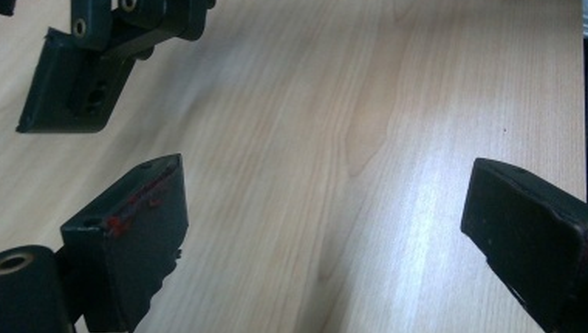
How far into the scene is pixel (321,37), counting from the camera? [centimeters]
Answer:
The camera is 23.0 centimeters from pixel (321,37).
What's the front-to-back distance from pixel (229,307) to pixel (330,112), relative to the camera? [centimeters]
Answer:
Pixel (330,112) sits 4.6 centimeters further back.
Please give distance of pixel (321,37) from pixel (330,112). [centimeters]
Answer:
Looks like 6.1 centimeters.
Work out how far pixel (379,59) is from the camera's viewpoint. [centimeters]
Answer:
Roughly 22.2 centimeters from the viewpoint.
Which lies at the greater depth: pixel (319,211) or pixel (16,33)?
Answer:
Pixel (16,33) is further.
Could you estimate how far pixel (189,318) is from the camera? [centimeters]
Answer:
Around 15.7 centimeters.
